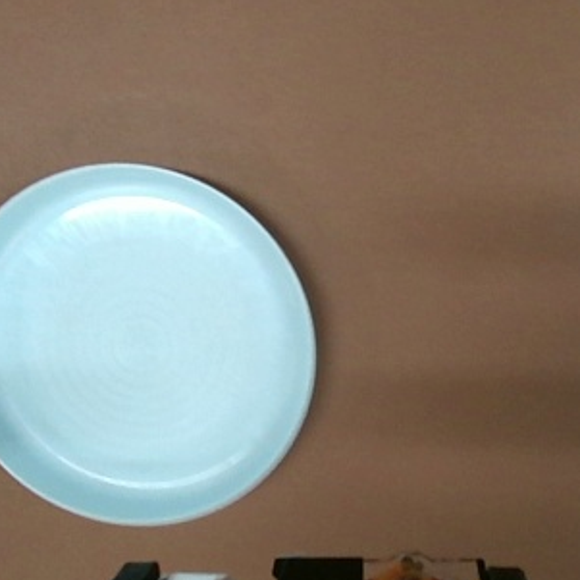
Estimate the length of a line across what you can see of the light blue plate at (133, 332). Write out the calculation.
True size ≈ 18.6 cm
Edge pixels: (131, 164), (131, 523)
Apparent size = 523 − 164 = 359 px
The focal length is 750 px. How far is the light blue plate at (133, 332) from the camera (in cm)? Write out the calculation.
Depth = focal length × true size ÷ apparent size = 750 × 18.6 ÷ 359 = 38.9 cm
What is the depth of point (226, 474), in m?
0.395
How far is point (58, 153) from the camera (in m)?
0.372
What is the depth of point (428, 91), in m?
0.368
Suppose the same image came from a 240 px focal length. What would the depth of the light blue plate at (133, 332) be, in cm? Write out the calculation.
Depth = focal length × true size ÷ apparent size = 240 × 18.6 ÷ 359 = 12.4 cm
